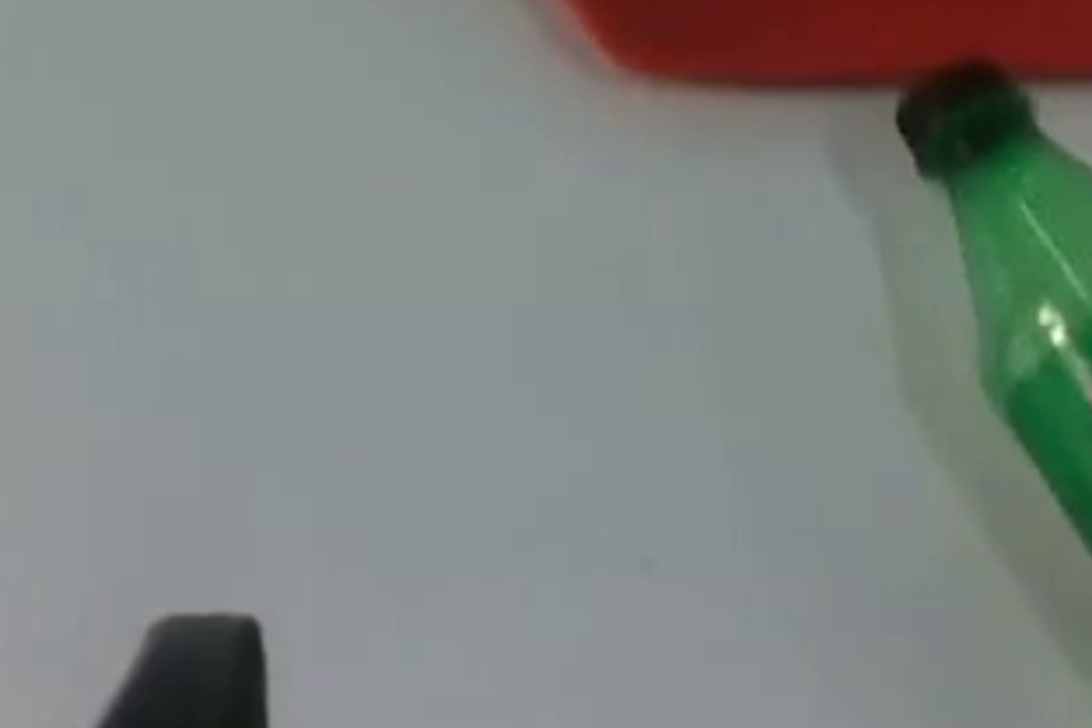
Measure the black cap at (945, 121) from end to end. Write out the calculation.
Physical span ≈ 3.0 cm
Edges: (905, 142), (1017, 86)
Span in the image = √((1017 − 905)² + (142 − 86)²) = 125 px
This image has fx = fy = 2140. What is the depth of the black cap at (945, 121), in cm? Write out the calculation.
Depth = focal length × physical span ÷ span in the image = 2140 × 3.0 ÷ 125 = 51.4 cm
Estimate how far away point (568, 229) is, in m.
0.54
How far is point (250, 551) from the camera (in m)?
0.48
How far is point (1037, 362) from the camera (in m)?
0.48
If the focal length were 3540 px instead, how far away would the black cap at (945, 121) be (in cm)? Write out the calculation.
Depth = focal length × physical span ÷ span in the image = 3540 × 3.0 ÷ 125 = 85.0 cm
